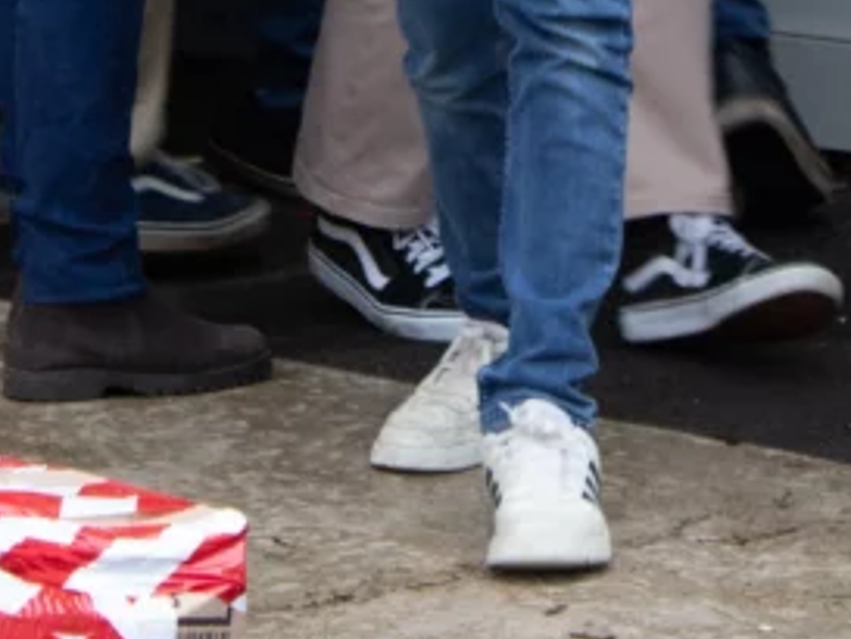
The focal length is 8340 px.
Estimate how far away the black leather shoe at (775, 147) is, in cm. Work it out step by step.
Opposite edges: (745, 41), (793, 230)
True size across the line of sight ≈ 22.8 cm
Apparent size = √((793 − 745)² + (230 − 41)²) = 195 px
Depth = focal length × true size ÷ apparent size = 8340 × 22.8 ÷ 195 = 975.1 cm
